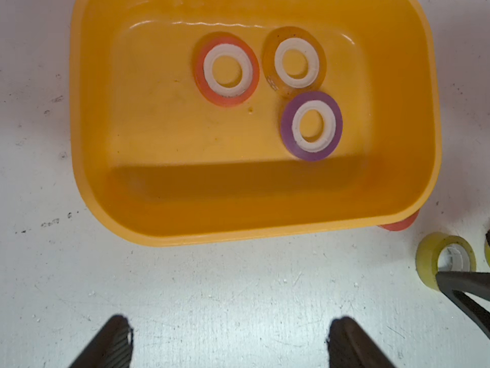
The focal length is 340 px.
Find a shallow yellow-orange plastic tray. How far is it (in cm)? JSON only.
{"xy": [187, 172], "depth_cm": 26.4}
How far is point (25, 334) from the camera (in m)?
0.230
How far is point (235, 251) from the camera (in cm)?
26.9
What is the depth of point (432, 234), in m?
0.309
